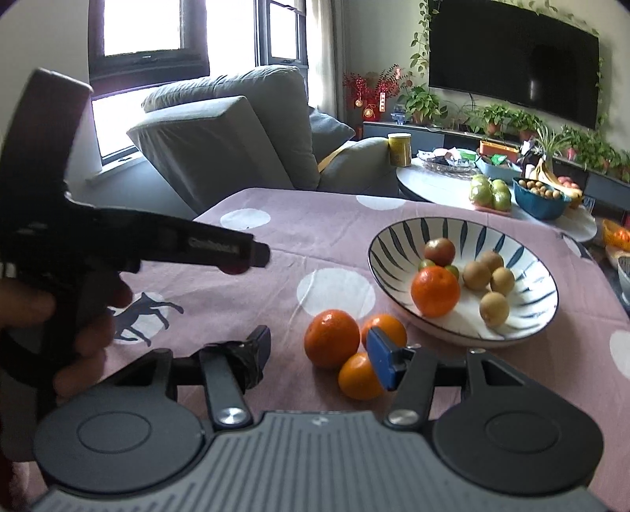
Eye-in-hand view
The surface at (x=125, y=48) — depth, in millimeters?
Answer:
~754 mm
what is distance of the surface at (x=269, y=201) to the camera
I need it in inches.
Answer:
~16.5 in
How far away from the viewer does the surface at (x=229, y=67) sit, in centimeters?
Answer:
~136.1 cm
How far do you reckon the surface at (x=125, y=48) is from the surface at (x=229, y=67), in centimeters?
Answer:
~71.4 cm
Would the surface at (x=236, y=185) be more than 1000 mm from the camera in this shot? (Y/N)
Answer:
N
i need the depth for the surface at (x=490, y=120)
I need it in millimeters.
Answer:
~1767 mm
